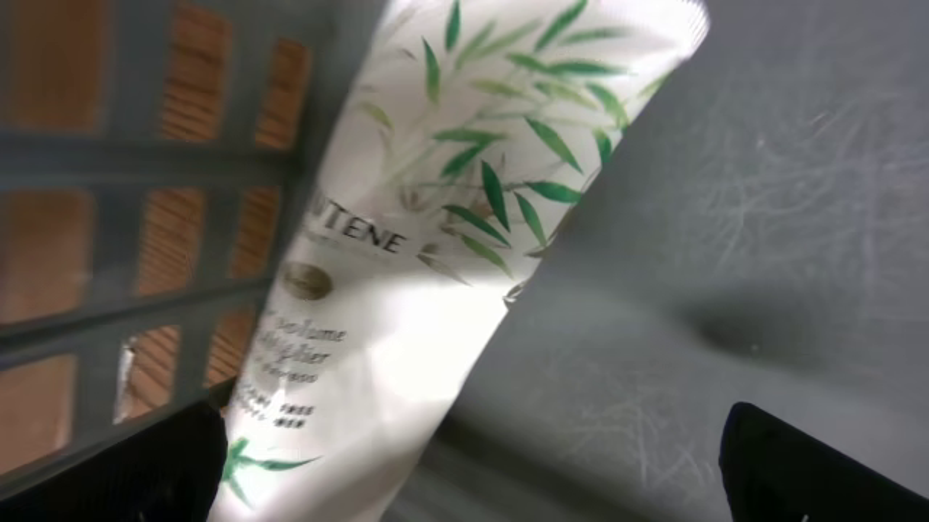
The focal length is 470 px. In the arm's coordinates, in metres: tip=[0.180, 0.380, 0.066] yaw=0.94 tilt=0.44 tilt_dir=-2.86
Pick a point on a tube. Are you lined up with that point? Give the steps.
Tube: at (504, 86)
Where the gripper would land: (515, 356)
Error right in the picture ~ 0.004 m
Error up in the picture ~ 0.067 m
Picture right, in the arm's axes = (cos(yaw), sin(yaw)) = (cos(0.94), sin(0.94)) = (0.590, 0.808)
Picture up, in the arm's axes = (-sin(yaw), cos(yaw)) = (-0.808, 0.590)
Move = error right * picture right + error up * picture up = 0.004 * (0.590, 0.808) + 0.067 * (-0.808, 0.590) = (-0.052, 0.043) m
New position = tip + move = (0.180, 0.380) + (-0.052, 0.043) = (0.128, 0.423) m
Distance to move = sqrt((-0.052)**2 + 0.043**2) = 0.067 m
Lined up (within 0.02 m)? 0.067 >= 0.02, so no
